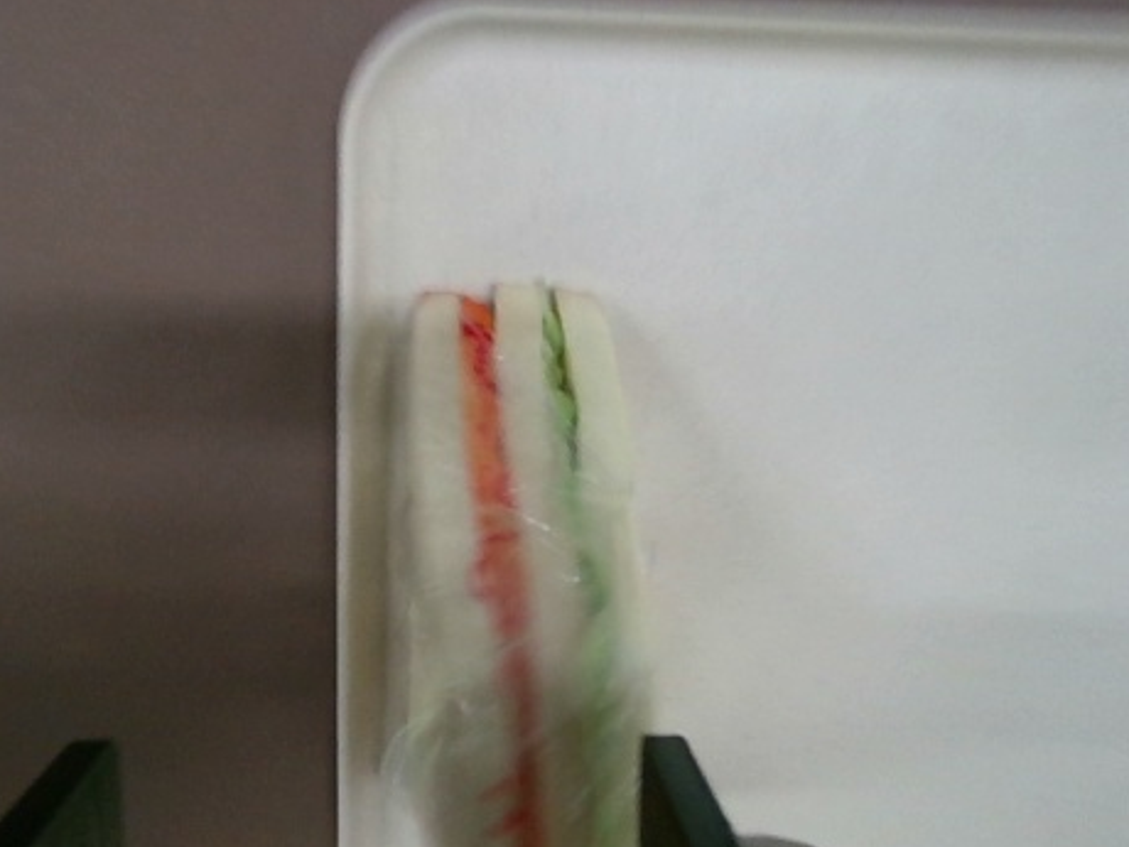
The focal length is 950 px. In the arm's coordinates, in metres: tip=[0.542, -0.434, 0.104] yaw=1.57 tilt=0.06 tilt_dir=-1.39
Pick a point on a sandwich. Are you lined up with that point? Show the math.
Sandwich: pixel (516, 619)
Spot straight below the gripper: (439, 739)
Error right in the picture ~ 0.013 m
Error up in the picture ~ 0.018 m
Picture right, in the arm's axes = (cos(yaw), sin(yaw)) = (cos(1.57), sin(1.57)) = (0.001, 1.000)
Picture up, in the arm's axes = (-sin(yaw), cos(yaw)) = (-1.000, 0.001)
Move = error right * picture right + error up * picture up = 0.013 * (0.001, 1.000) + 0.018 * (-1.000, 0.001) = (-0.018, 0.013) m
Target = tip + move = (0.542, -0.434) + (-0.018, 0.013) = (0.524, -0.421) m
Length of the move = sqrt((-0.018)**2 + 0.013**2) = 0.022 m
Lined up (within 0.02 m)? 0.022 >= 0.02, so no
